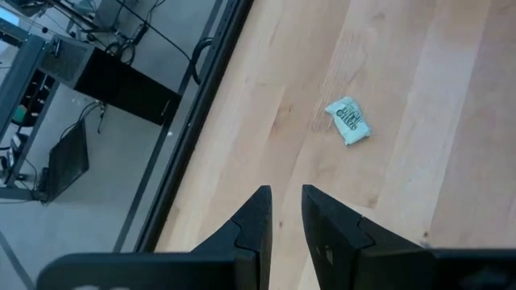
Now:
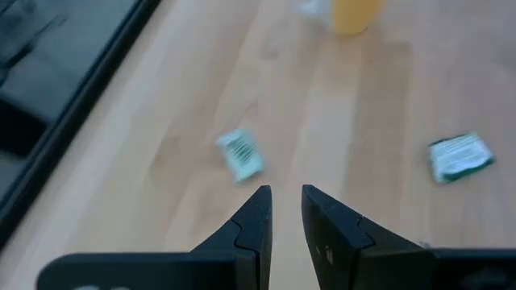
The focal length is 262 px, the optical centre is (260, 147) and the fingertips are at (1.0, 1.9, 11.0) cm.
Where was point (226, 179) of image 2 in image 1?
[337, 142]
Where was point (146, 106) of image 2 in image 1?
[262, 78]
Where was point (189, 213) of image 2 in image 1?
[305, 170]
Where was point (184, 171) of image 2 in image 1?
[298, 136]
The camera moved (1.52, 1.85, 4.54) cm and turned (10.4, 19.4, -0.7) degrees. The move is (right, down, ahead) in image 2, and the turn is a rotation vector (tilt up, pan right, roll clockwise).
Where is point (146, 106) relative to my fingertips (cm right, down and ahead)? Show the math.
Same point in image 1: (262, 78)
Lens distortion: small
With the camera's turn undone = (262, 78) rotated by (-10.4, -19.4, 0.7) degrees = (172, 125)
Shift in x = 172 - 146 = 26 px
Pixels from centre = 172 - 260 = -88 px
Depth = (focal length · move right - pixels from centre · move ahead) / shift = (262 · 1.52 - (-88) · 4.54) / 26 = (398.24 - (-399.52)) / 26 = 797.76 / 26 = 30.7 cm
Right of the camera ≈ -13.5 cm
Down from the camera ≈ -4.9 cm
Offset = (right, down, depth) - fingertips = (-13.5, -4.9, 30.7) - (1.0, 1.9, 11.0) = (-14.5, -6.8, 19.7) cm
Between the fingers? no
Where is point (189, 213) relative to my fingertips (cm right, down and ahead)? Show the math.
Same point in image 1: (305, 170)
Lens distortion: small
With the camera's turn undone = (305, 170) rotated by (-10.4, -19.4, 0.7) degrees = (215, 220)
Shift in x = 215 - 189 = 26 px
Pixels from centre = 215 - 260 = -45 px
Depth = (focal length · move right - pixels from centre · move ahead) / shift = (262 · 1.52 - (-45) · 4.54) / 26 = (398.24 - (-204.3)) / 26 = 602.54 / 26 = 23.2 cm
Right of the camera = (x - centre x) · depth / focal length = (189 - 260) · 23.2 / 262 = -6.3 cm
Down from the camera = (y - centre y) · depth / focal length = (213 - 147) · 23.2 / 262 = 5.8 cm
Offset = (right, down, depth) - fingertips = (-6.3, 5.8, 23.2) - (1.0, 1.9, 11.0) = (-7.3, 3.9, 12.2) cm
Between the fingers? no
